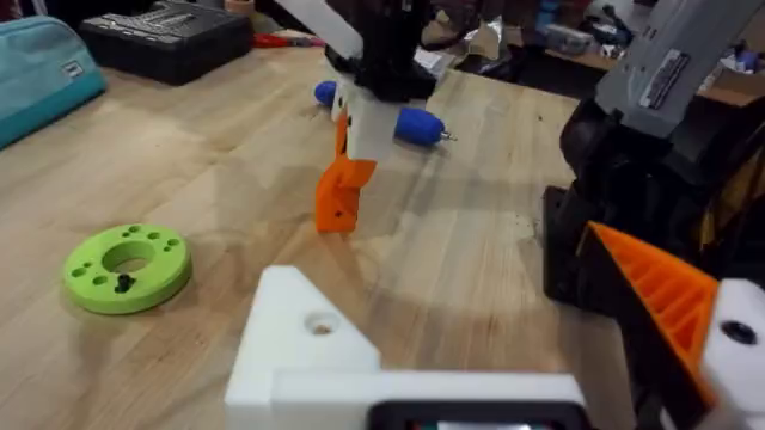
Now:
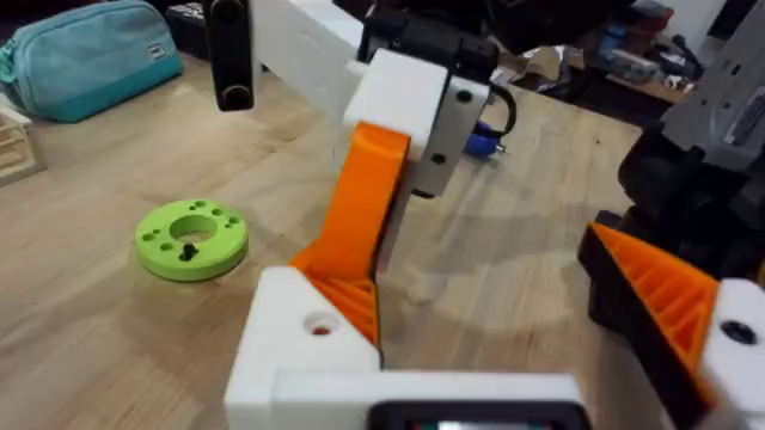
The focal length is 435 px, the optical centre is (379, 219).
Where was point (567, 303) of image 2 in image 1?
[523, 281]
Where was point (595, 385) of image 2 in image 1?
[557, 362]
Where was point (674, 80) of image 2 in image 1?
[608, 49]
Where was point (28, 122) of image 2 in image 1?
out of view
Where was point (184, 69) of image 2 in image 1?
[108, 86]
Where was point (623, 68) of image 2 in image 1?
[559, 42]
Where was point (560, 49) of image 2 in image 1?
[497, 28]
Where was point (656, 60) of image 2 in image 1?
[590, 31]
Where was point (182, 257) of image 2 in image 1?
[118, 289]
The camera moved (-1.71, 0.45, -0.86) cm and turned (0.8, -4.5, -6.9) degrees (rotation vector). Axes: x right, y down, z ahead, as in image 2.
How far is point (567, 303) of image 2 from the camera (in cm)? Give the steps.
In image 1: (523, 281)
Lens distortion: small
With the camera's turn undone = (523, 281) rotated by (-0.8, 4.5, 6.9) degrees = (553, 309)
Shift in x = 553 − 567 = -14 px
Pixels from centre = 553 − 379 = 174 px
Depth = (focal length × move right − pixels from centre × move ahead) ÷ shift = (435 × (-1.71) − 174 × (-0.86)) ÷ (-14) = (-743.85 − (-149.64)) ÷ (-14) = -594.21 ÷ (-14) = 42.4 cm
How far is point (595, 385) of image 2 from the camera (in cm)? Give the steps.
In image 1: (557, 362)
Lens distortion: small
With the camera's turn undone = (557, 362) rotated by (-0.8, 4.5, 6.9) degrees = (579, 397)
Shift in x = 579 − 595 = -16 px
Pixels from centre = 579 − 379 = 200 px
Depth = (focal length × move right − pixels from centre × move ahead) ÷ shift = (435 × (-1.71) − 200 × (-0.86)) ÷ (-16) = (-743.85 − (-172)) ÷ (-16) = -571.85 ÷ (-16) = 35.7 cm
